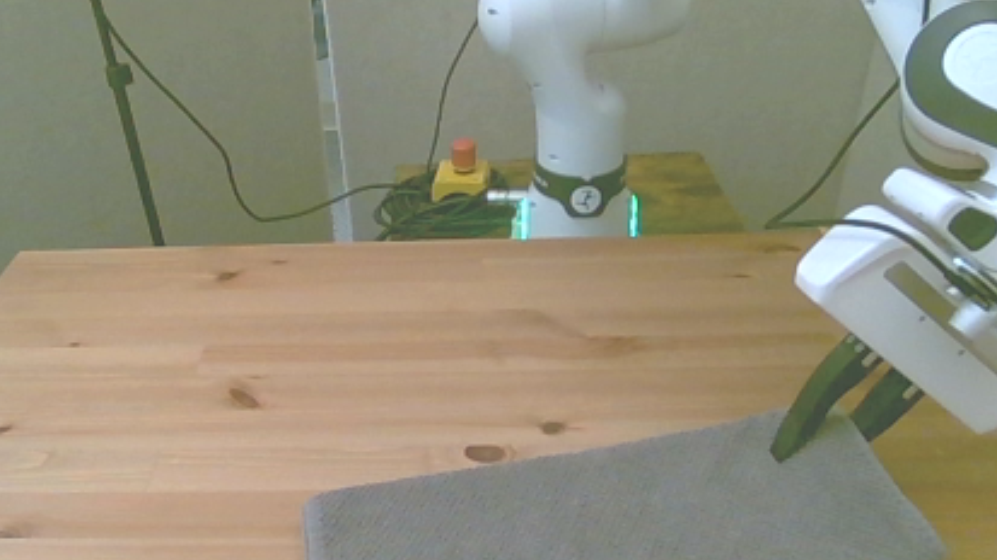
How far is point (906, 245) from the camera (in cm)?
57.9
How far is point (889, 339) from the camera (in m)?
0.611
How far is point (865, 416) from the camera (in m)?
0.650
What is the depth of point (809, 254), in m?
0.610
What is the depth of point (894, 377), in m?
0.648
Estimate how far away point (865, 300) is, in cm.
59.6
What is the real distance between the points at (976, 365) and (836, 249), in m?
0.138
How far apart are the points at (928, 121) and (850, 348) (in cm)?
15.6
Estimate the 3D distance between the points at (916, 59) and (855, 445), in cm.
26.3
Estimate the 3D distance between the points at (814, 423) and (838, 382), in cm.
3.4
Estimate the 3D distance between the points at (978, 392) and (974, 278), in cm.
9.2
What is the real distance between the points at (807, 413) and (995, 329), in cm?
13.2
